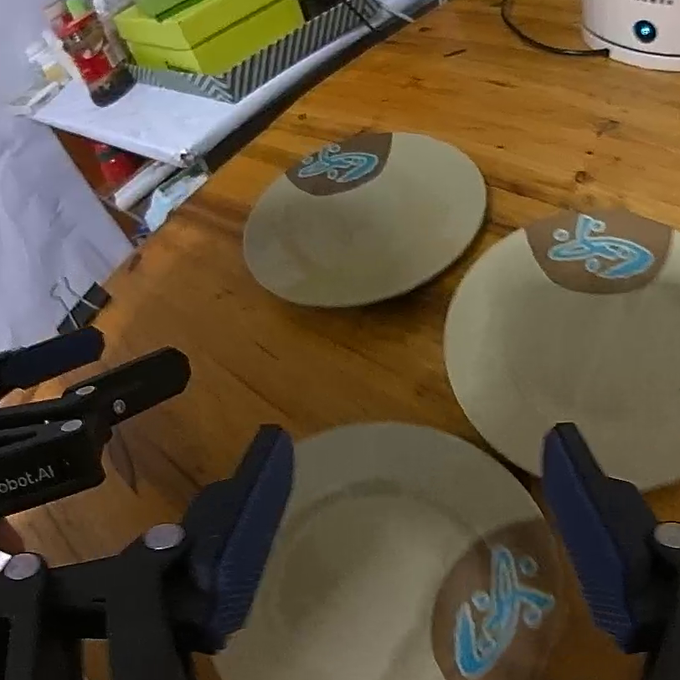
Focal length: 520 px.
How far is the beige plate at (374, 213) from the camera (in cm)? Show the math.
Actual size ≈ 15.0 cm
Edges: (245, 259), (482, 180)
Apparent size = √((482 − 245)² + (259 − 180)²) = 250 px
Distance from the camera = focal length × actual size / apparent size = 520 × 15.0 / 250 = 31.2 cm
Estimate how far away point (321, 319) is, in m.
0.283
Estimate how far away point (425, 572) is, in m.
0.187
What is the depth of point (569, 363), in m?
0.228
